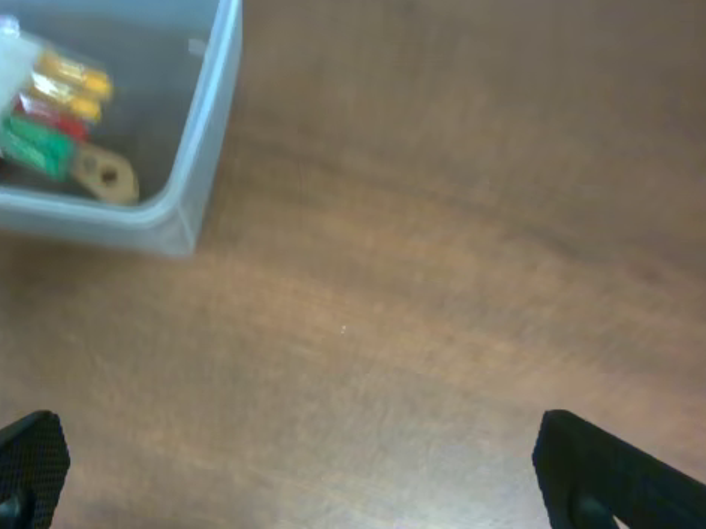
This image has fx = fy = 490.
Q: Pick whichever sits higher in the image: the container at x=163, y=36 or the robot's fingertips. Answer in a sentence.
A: The container at x=163, y=36 is higher in the image.
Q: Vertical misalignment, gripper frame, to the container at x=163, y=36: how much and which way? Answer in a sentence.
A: Aligning the fingers with the container, as seen in the wrist camera, takes a vertical move of 7.2 centimeters up.
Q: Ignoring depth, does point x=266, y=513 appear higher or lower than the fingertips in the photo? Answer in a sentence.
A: Point x=266, y=513 is lower in the photo.
